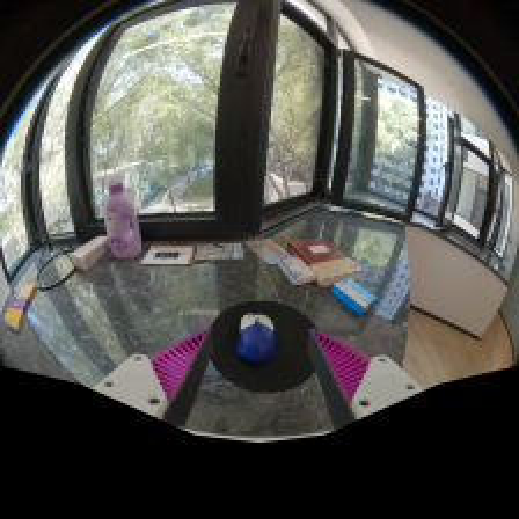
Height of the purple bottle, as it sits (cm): 24.9
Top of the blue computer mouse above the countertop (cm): 4.2
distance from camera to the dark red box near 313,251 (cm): 62.0
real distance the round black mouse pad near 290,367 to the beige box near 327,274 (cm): 28.4
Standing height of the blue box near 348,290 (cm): 2.6
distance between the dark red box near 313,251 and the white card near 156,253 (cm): 50.0
